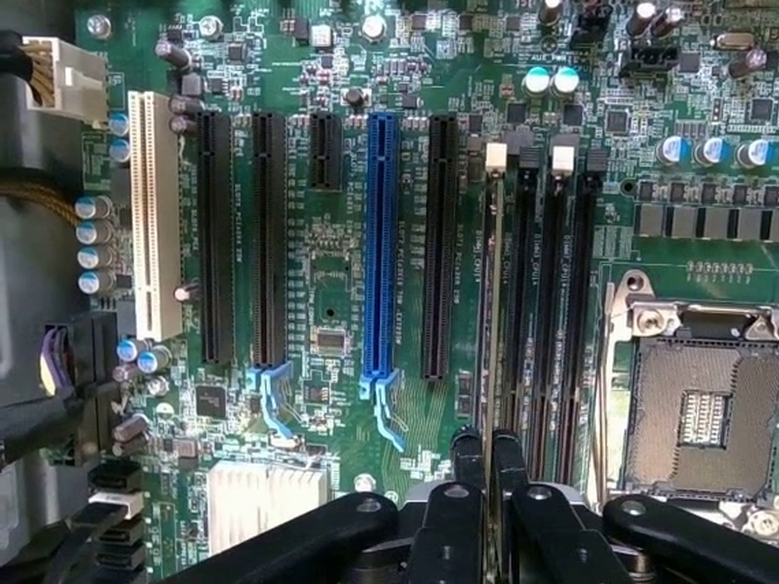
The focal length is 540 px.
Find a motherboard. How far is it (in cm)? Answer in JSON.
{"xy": [330, 309], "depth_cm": 19.7}
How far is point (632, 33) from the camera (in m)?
0.17
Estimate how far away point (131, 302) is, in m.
0.20
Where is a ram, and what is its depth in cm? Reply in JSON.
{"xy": [491, 297], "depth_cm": 18.9}
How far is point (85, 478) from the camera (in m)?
0.21
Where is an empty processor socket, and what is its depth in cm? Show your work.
Location: (704, 406)
Edges: (696, 495), (712, 344)
Size in pixels = sqrt((712 - 696)**2 + (495 - 344)**2) = 152 px
Actual size ~ 5.5 cm
Distance = focal length * actual size / size in pixels = 540 * 5.5 / 152 = 19.5 cm
